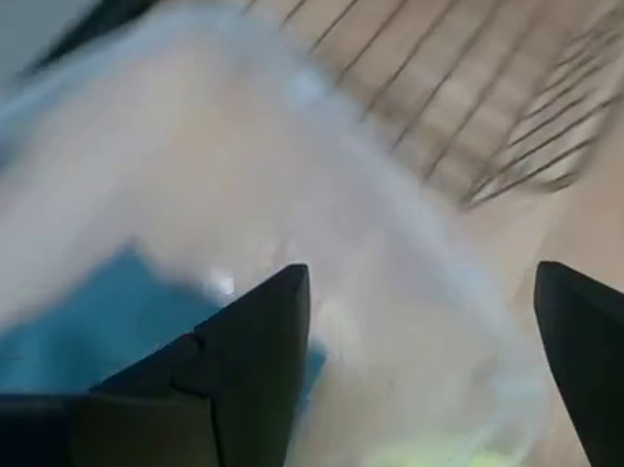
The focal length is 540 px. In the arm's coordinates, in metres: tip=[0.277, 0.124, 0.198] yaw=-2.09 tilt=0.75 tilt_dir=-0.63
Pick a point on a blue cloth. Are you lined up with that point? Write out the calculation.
Blue cloth: at (88, 331)
Going straight down, the gripper lands at: (353, 364)
Gap right in the picture ≈ -0.128 m
Gap up in the picture ≈ 0.010 m
Picture right, in the arm's axes = (cos(yaw), sin(yaw)) = (cos(-2.09), sin(-2.09)) = (-0.496, -0.868)
Picture up, in the arm's axes = (-sin(yaw), cos(yaw)) = (0.868, -0.496)
Move = gap right · picture right + gap up · picture up = -0.128 · (-0.496, -0.868) + 0.010 · (0.868, -0.496) = (0.072, 0.106) m
Target = tip + move = (0.277, 0.124) + (0.072, 0.106) = (0.349, 0.230) m
Length of the move = √(0.072² + 0.106²) = 0.128 m
Lined up (within 0.02 m)? 0.128 ≥ 0.02, so no
